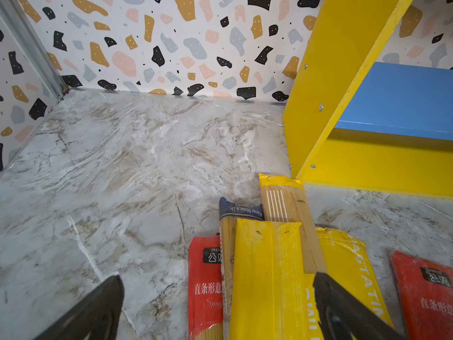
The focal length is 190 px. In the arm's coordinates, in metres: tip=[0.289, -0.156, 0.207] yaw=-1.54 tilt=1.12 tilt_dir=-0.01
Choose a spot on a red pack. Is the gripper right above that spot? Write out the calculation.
Red pack: pixel (204, 282)
Where the gripper would land: (204, 317)
Gap right in the image: about -0.002 m
Gap up in the image: about 0.035 m
Image right, in the arm's axes = (cos(yaw), sin(yaw)) = (cos(-1.54), sin(-1.54)) = (0.031, -1.000)
Image up, in the arm's axes = (-sin(yaw), cos(yaw)) = (1.000, 0.031)
Move = gap right * image right + gap up * image up = -0.002 * (0.031, -1.000) + 0.035 * (1.000, 0.031) = (0.035, 0.003) m
Goal = tip + move = (0.289, -0.156) + (0.035, 0.003) = (0.324, -0.153) m
Length of the move = sqrt(0.035^2 + 0.003^2) = 0.035 m
Lined up (within 0.02 m)? 0.035 >= 0.02, so no
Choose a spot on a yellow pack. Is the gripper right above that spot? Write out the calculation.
Yellow pack: pixel (265, 280)
Where the gripper would land: (204, 317)
Gap right in the image: about 0.066 m
Gap up in the image: about 0.029 m
Image right, in the arm's axes = (cos(yaw), sin(yaw)) = (cos(-1.54), sin(-1.54)) = (0.031, -1.000)
Image up, in the arm's axes = (-sin(yaw), cos(yaw)) = (1.000, 0.031)
Move = gap right * image right + gap up * image up = 0.066 * (0.031, -1.000) + 0.029 * (1.000, 0.031) = (0.031, -0.065) m
Goal = tip + move = (0.289, -0.156) + (0.031, -0.065) = (0.320, -0.221) m
Length of the move = sqrt(0.031^2 + (-0.065)^2) = 0.072 m
Lined up (within 0.02 m)? 0.072 >= 0.02, so no
